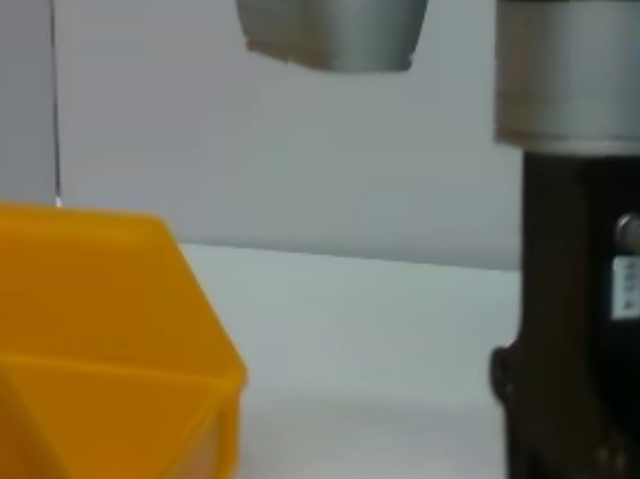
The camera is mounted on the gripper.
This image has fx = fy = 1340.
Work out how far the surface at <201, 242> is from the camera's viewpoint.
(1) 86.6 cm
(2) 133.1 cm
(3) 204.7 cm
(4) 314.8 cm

(1) 86.6 cm

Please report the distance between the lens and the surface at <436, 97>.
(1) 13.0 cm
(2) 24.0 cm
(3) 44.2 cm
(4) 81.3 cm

(4) 81.3 cm

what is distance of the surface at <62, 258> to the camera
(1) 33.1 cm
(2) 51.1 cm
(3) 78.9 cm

(2) 51.1 cm

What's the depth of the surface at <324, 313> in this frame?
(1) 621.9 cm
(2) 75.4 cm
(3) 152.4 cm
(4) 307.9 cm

(2) 75.4 cm

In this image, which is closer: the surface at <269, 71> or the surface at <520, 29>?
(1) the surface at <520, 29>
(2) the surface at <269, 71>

(1) the surface at <520, 29>

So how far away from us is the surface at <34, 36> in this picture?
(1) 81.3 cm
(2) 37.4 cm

(1) 81.3 cm

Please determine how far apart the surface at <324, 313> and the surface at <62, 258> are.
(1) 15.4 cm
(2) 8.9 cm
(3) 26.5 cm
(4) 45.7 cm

(3) 26.5 cm

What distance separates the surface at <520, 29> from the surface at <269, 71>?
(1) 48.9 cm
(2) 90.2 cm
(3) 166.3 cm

(1) 48.9 cm

